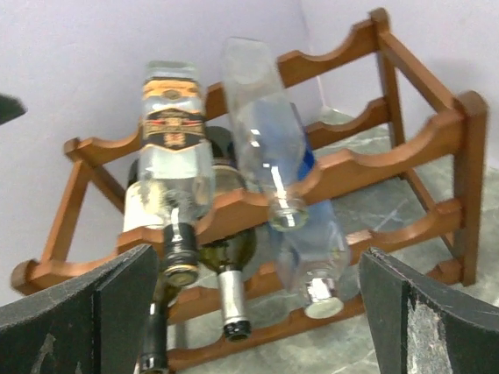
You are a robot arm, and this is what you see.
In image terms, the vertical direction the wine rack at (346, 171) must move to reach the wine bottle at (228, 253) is down.
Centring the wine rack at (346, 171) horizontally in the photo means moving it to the left.
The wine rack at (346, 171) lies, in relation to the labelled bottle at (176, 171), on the right side of it in the image.
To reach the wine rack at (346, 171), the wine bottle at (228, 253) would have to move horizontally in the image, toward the right.
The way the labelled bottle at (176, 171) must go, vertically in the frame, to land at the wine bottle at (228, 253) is down.
